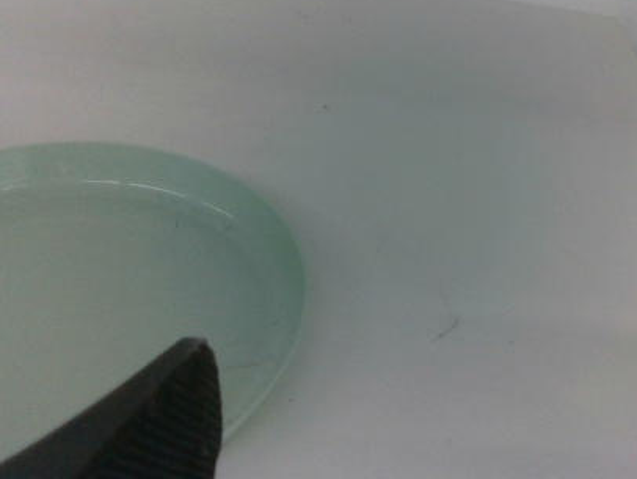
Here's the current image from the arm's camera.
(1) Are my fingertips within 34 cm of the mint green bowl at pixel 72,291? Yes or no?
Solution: yes
